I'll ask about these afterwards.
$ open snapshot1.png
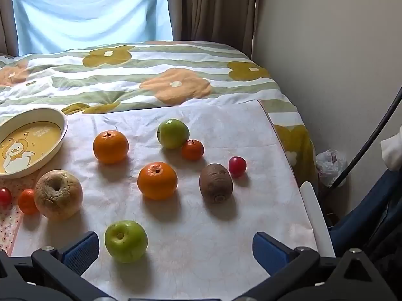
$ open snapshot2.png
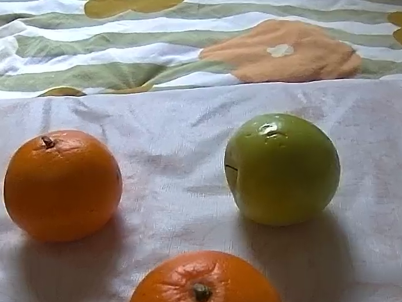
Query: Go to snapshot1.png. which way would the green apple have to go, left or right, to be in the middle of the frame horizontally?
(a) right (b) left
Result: (a)
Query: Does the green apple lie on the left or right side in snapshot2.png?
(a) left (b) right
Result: (b)
